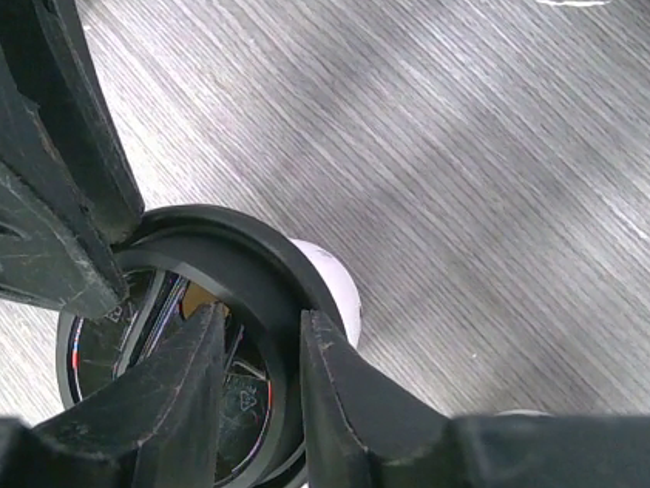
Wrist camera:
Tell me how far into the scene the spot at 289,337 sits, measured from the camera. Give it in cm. 14.5 cm
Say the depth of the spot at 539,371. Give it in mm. 255 mm
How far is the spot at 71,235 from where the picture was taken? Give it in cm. 11.6 cm
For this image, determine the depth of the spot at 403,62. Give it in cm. 26.2 cm
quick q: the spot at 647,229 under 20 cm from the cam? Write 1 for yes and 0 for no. 0
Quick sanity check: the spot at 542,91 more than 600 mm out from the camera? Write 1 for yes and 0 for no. 0
